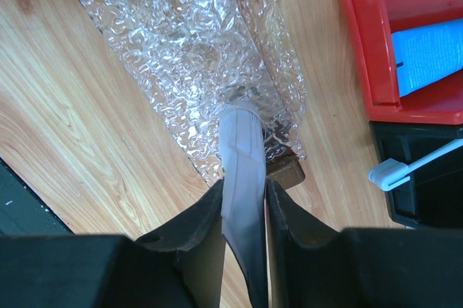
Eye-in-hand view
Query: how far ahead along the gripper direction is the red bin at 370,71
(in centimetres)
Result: 10.2 cm
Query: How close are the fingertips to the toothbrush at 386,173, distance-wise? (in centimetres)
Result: 14.6 cm
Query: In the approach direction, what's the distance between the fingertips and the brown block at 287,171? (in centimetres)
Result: 3.0 cm
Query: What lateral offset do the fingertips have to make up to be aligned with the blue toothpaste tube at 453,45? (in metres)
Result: right 0.153 m
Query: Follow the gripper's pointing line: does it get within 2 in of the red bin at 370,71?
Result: no
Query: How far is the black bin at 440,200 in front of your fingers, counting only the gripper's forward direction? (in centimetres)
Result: 5.8 cm
